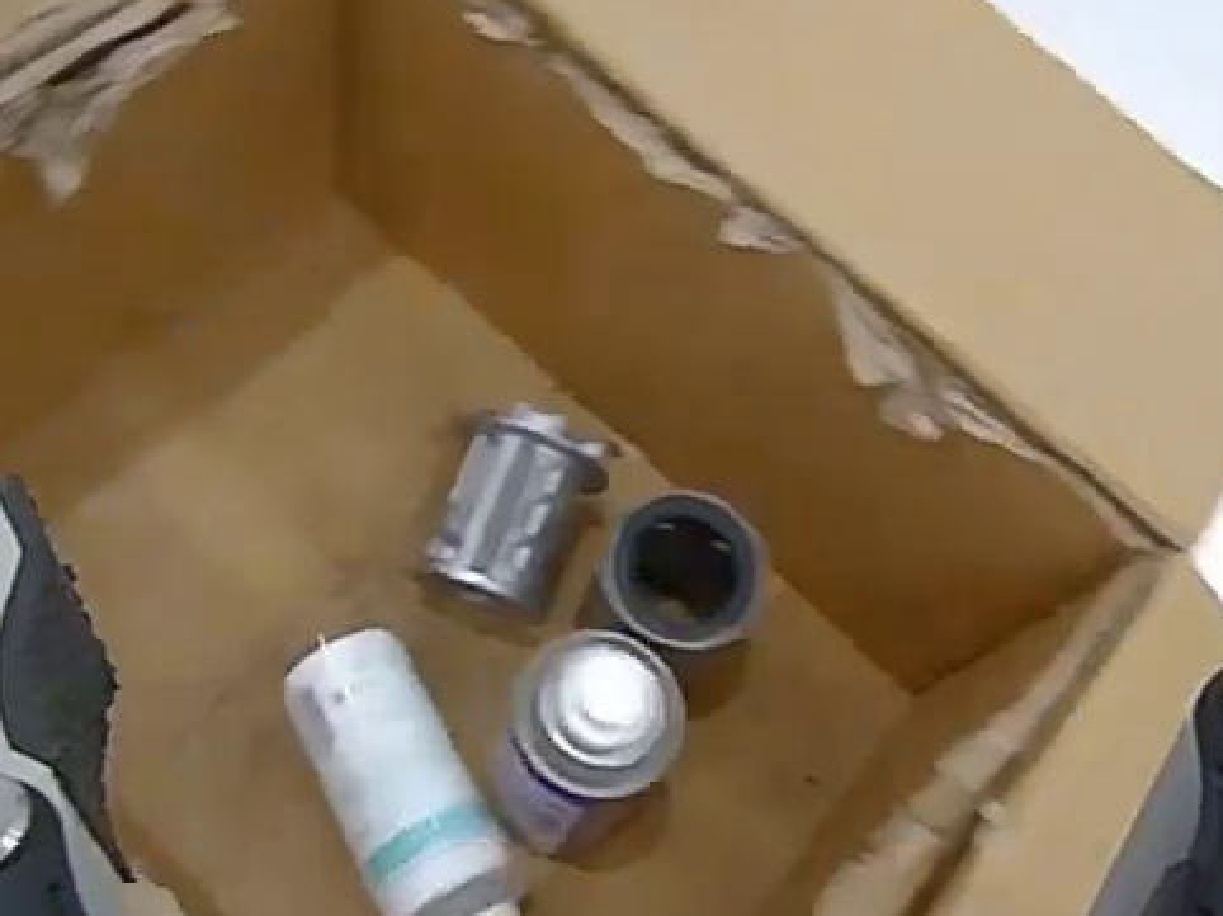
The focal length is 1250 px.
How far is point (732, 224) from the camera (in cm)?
34.5
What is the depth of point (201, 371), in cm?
43.7
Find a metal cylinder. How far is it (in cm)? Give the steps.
Position in the image: (508, 508)
Edges: (480, 602), (554, 416)
Size in the image = sqrt((554 - 480)^2 + (602 - 416)^2) = 200 px
Actual size ≈ 6.2 cm
Depth = focal length * actual size / size in the image = 1250 * 6.2 / 200 = 38.8 cm
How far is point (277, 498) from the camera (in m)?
0.424
